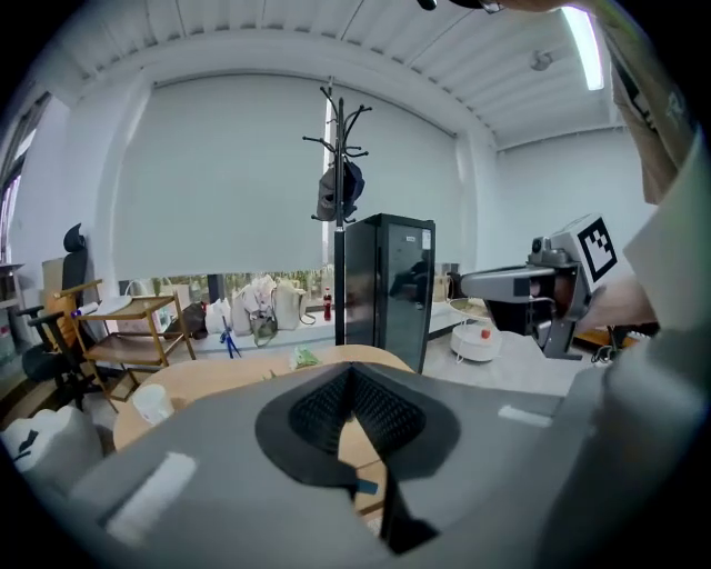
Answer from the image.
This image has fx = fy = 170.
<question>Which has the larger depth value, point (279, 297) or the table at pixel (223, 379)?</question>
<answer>point (279, 297)</answer>
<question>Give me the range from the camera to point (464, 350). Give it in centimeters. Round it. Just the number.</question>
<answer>123</answer>
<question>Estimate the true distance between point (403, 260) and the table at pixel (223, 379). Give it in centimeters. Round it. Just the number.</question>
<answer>92</answer>
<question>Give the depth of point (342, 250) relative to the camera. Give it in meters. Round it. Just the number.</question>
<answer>0.77</answer>
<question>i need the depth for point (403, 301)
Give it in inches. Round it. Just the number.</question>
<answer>34</answer>
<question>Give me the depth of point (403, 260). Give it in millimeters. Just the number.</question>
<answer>813</answer>
